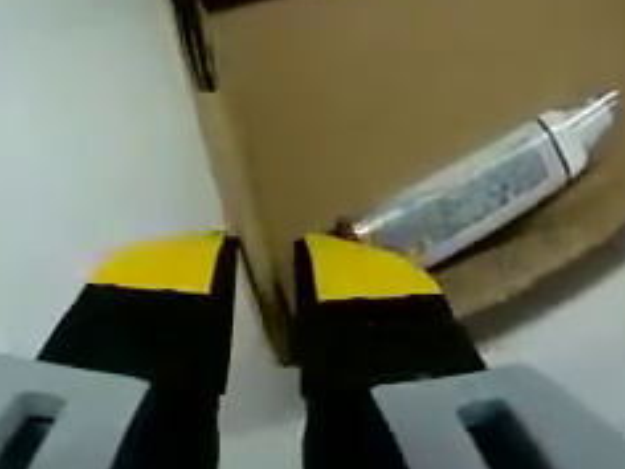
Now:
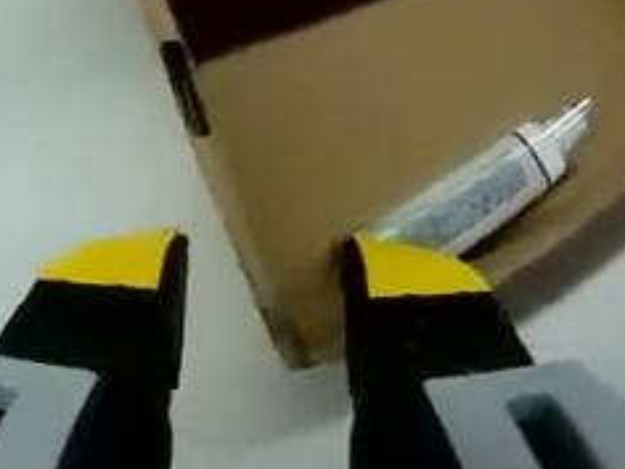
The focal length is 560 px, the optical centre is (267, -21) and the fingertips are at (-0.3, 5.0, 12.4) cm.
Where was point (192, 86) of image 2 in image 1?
[199, 33]
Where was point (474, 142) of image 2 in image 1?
[498, 125]
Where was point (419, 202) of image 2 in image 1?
[434, 183]
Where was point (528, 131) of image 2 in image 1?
[551, 118]
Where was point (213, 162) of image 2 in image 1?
[217, 121]
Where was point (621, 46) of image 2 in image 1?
out of view
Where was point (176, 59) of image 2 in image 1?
[185, 2]
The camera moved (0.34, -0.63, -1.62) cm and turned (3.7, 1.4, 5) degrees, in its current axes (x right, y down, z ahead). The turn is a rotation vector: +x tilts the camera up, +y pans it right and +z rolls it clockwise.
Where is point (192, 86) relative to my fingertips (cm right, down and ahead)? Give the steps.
Match in image 1: (199, 33)
Lens distortion: too large to triangulate
Depth by eye ≈ 15.3 cm
Right of the camera = (x − centre x) × depth / focal length = (192 − 267) × 15.3 / 560 = -2.0 cm
Down from the camera = (y − centre y) × depth / focal length = (86 − (-21)) × 15.3 / 560 = 2.9 cm
From the fingertips = (right, down, depth) − fingertips = (-2.0, 2.9, 15.3) − (-0.3, 5.0, 12.4) = (-1.7, -2.1, 2.9) cm
Is that point where the fingertips would close? no
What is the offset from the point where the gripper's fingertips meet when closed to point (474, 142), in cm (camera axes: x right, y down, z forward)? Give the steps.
Match in image 1: (498, 125)
Lens distortion: noticeable, but triangulation still works here
Without the rotation = (498, 125) rotated by (-3.7, -1.4, -5) degrees = (500, 142)
Disparity in x = 500 − 474 = 26 px
Pixels from centre = 500 − 267 = 233 px
Depth = (focal length × move right − pixels from centre × move ahead) / disparity = (560 × 0.34 − 233 × (-1.62)) / 26 = (190.4 − (-377.46)) / 26 = 567.86 / 26 = 21.8 cm
Right of the camera ≈ 8.8 cm
Down from the camera ≈ 6.9 cm
From the fingertips = (right, down, depth) − fingertips = (8.8, 6.9, 21.8) − (-0.3, 5.0, 12.4) = (9.1, 1.9, 9.4) cm
Is that point where the fingertips would close? no
